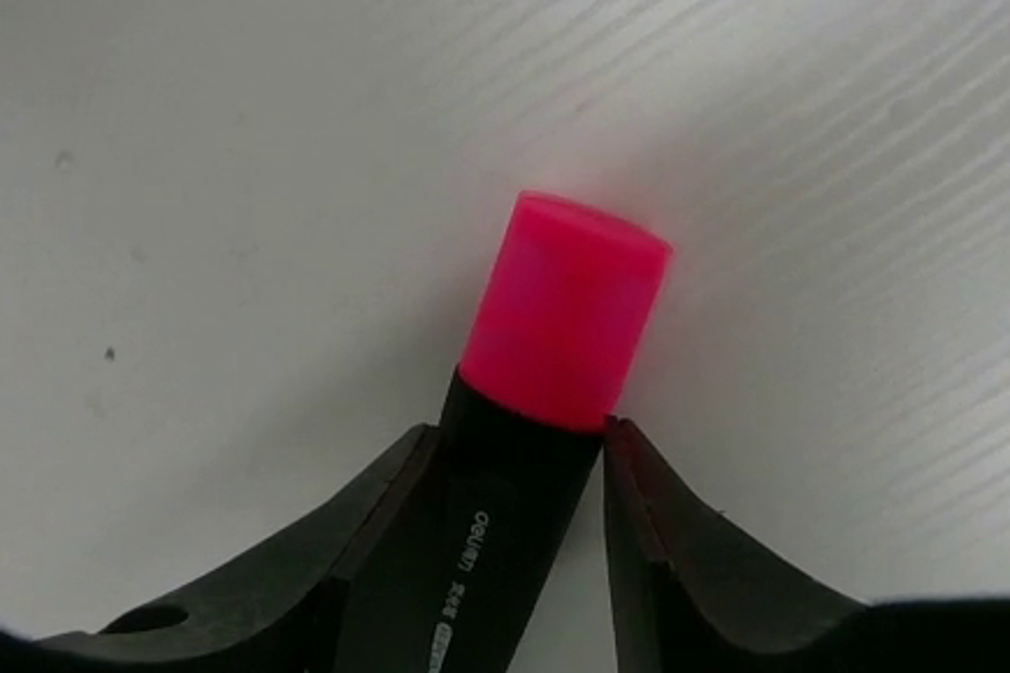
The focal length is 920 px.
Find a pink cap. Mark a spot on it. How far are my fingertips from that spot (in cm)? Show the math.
Where the fingertips would meet: at (524, 440), depth ≈ 14.9 cm
Pink cap: at (558, 316), depth ≈ 13.7 cm
Forward = object depth - fingertip depth = 13.7 - 14.9 = -1.2 cm
Right of the fingertips ≈ 0.5 cm
Down from the fingertips ≈ -2.0 cm
Total distance = √(forward² + right² + down²) = √((-1.2)² + 0.5² + (-2.0)²) = 2.4 cm
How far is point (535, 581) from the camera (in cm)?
15.1
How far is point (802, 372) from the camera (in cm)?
15.6
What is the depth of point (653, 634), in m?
0.073
